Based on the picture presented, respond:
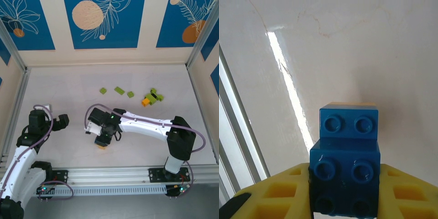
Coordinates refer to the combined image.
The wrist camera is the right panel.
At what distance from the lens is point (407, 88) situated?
0.546 ft

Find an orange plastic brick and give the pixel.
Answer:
(349,104)

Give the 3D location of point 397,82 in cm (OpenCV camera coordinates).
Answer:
(6.6, -2.6, 16.7)

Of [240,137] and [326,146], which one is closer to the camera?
[326,146]

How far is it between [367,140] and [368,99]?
0.094 metres

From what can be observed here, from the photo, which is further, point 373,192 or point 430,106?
point 430,106

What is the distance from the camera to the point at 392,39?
0.162 m

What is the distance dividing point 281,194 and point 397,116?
0.136 metres

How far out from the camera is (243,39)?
0.188 meters

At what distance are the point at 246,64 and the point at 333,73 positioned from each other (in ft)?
0.300

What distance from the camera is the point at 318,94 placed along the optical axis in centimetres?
18.3

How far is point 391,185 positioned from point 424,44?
141 mm

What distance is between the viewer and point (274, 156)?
205 mm

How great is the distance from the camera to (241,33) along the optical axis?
0.187m

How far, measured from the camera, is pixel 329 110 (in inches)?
3.61

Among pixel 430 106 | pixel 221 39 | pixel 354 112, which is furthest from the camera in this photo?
pixel 221 39

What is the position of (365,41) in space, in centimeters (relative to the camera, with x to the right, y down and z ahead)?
(3.5, -6.4, 16.6)

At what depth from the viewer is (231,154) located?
21.5 centimetres
